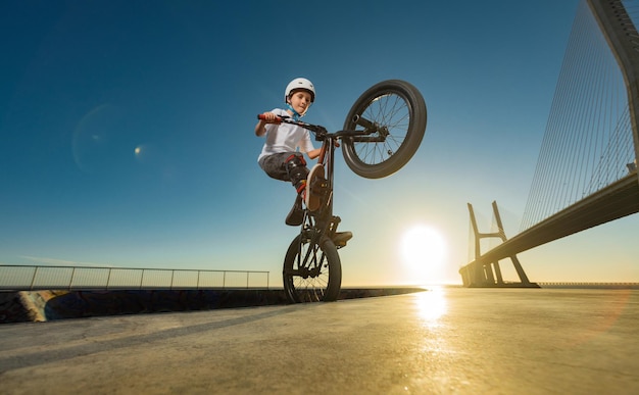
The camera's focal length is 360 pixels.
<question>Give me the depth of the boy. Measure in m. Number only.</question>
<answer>2.02</answer>
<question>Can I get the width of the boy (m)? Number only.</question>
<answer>0.32</answer>
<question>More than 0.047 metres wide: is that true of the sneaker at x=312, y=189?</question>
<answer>Yes.</answer>
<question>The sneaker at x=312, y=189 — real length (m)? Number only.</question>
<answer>0.24</answer>
